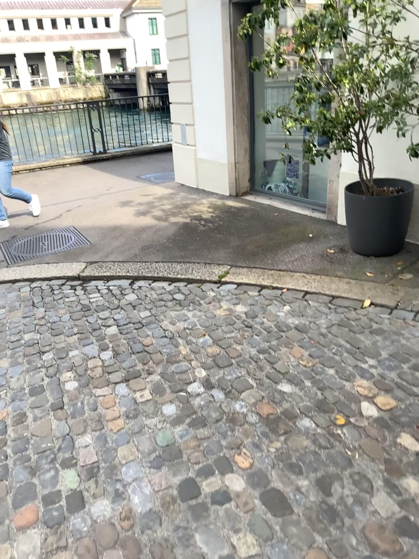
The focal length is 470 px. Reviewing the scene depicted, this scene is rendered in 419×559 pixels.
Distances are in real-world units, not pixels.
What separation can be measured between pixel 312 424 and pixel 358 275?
1.79m

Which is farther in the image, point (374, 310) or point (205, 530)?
point (374, 310)

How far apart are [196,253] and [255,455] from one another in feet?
8.78

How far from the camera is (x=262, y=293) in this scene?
3621mm

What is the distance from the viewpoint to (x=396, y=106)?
316cm

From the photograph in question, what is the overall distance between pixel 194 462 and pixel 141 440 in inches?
12.0

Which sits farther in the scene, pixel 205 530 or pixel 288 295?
pixel 288 295

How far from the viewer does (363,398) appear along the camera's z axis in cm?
232

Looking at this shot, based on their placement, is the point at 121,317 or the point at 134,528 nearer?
the point at 134,528

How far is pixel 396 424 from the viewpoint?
2.12 m

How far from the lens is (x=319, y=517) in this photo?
1721 millimetres

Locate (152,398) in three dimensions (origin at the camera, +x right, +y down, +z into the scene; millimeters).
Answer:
(-305, 636, 2505)

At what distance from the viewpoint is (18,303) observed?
3818 millimetres

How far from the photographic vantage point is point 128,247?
4.87 metres

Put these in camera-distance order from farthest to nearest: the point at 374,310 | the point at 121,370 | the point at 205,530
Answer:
the point at 374,310, the point at 121,370, the point at 205,530

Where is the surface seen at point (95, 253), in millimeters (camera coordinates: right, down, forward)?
(-1165, -264, 4765)

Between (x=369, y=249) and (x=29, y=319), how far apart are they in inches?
107

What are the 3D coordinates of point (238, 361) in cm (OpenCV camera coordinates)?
(17, 48, 276)

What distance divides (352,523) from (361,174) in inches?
105

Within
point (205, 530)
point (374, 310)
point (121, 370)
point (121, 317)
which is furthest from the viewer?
point (121, 317)

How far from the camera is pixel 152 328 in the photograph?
3266 mm

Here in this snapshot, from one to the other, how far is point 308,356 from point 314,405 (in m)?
0.45

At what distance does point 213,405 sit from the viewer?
7.85 ft
